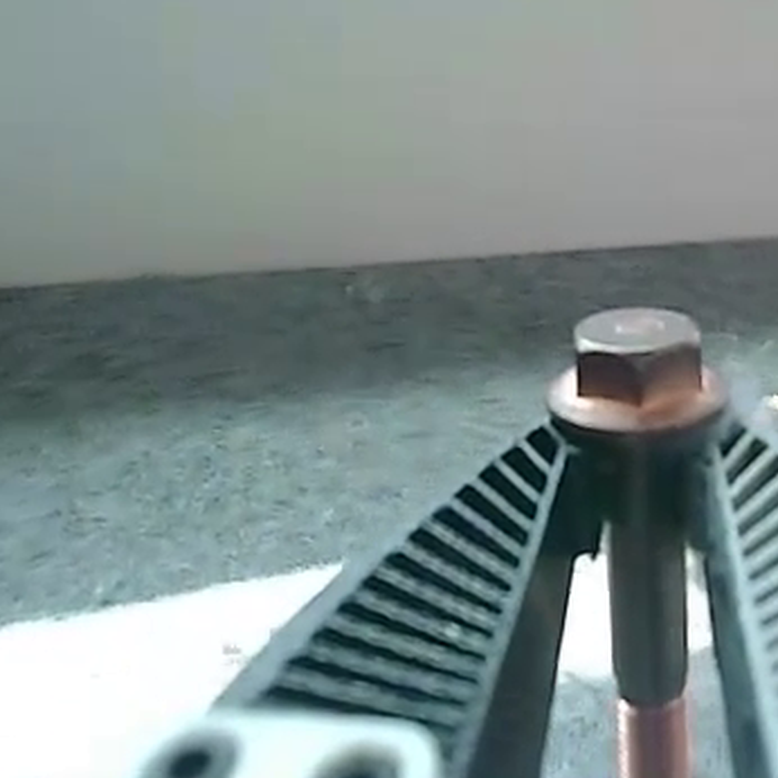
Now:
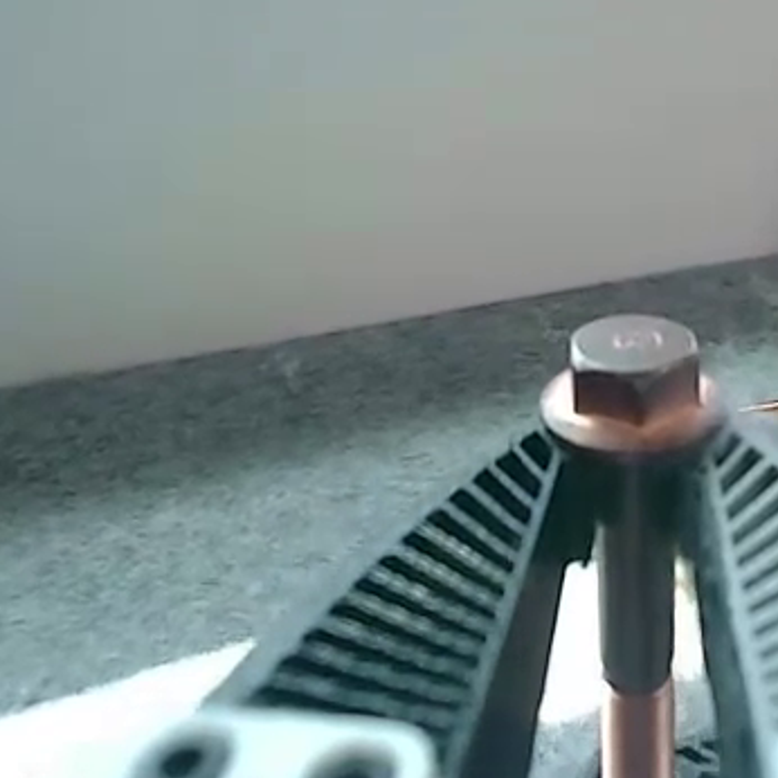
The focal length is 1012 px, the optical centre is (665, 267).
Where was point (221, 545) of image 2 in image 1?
[296, 467]
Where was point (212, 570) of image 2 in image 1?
[285, 491]
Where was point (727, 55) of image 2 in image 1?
out of view
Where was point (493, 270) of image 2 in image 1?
[583, 219]
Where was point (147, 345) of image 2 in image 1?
[240, 255]
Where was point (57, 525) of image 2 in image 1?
[142, 424]
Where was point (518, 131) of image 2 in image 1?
[624, 81]
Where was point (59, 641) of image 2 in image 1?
[135, 542]
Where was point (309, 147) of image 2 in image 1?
[417, 75]
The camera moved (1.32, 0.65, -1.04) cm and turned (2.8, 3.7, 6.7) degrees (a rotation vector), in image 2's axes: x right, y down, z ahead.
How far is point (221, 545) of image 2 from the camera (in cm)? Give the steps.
Match in image 1: (296, 467)
Lens distortion: small
With the camera's turn undone = (296, 467) rotated by (-2.8, -3.7, -6.7) degrees = (245, 572)
Disparity in y = 572 − 545 = 27 px
Pixels from centre = 572 − 267 = 305 px
Depth = (focal length × move down − pixels from centre × move ahead) ÷ disparity = (1012 × 0.65 − 305 × (-1.04)) ÷ 27 = (657.8 − (-317.2)) ÷ 27 = 975 ÷ 27 = 36.1 cm
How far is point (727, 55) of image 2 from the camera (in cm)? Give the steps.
Match in image 1: out of view, so can't triangulate
Depth ≈ 57.6 cm
